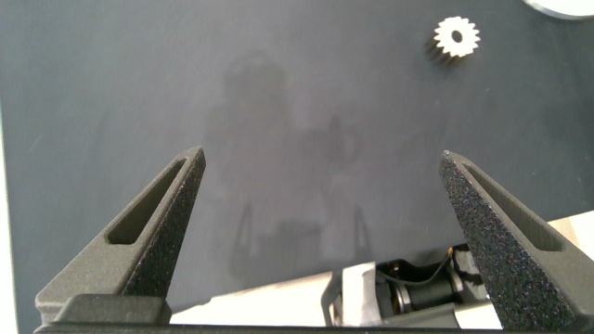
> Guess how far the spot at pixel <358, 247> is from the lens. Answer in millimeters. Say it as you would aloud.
Two hundred ninety-four millimetres
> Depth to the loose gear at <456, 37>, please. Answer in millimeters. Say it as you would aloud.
Three hundred five millimetres
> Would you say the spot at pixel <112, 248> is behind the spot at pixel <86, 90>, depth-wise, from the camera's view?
No
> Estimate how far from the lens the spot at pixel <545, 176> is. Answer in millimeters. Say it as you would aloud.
Three hundred seven millimetres
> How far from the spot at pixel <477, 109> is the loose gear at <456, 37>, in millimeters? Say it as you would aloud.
Seventy-eight millimetres
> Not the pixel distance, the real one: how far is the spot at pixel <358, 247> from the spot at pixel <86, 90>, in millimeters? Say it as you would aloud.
Three hundred eighteen millimetres
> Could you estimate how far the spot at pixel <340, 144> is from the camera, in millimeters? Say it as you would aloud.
Three hundred six millimetres
